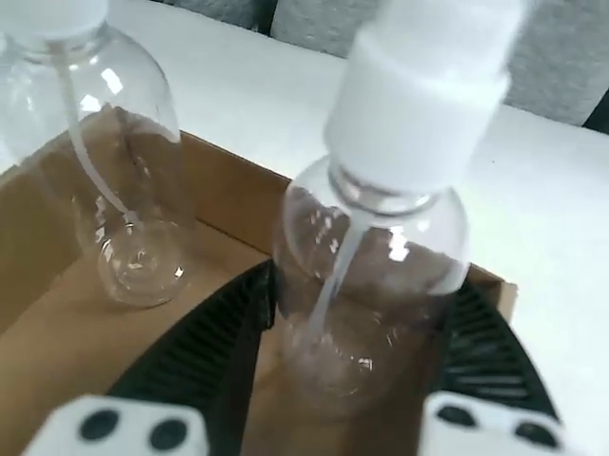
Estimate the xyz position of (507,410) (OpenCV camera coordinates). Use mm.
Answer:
(35, 33, 78)

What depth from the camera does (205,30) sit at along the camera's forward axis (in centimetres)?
27.2

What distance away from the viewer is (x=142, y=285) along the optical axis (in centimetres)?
15.7

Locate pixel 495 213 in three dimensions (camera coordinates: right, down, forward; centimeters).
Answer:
(9.0, -0.7, 21.3)

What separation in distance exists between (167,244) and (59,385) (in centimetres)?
5.9

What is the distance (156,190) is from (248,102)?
123mm

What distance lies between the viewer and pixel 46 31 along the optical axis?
8.4 cm

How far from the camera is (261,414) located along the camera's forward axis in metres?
0.148

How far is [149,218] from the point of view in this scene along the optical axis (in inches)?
5.46

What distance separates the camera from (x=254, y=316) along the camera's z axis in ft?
0.379

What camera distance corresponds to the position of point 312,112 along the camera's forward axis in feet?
0.787

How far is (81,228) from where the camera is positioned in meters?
0.132

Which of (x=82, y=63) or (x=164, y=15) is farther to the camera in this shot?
(x=164, y=15)

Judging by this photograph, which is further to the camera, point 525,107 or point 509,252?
point 525,107

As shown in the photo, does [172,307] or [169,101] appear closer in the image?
[169,101]

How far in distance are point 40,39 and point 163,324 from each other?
106mm

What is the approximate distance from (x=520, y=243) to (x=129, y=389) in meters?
0.182

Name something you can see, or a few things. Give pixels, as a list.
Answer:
- clear spray-topped plastic bottle (381, 238)
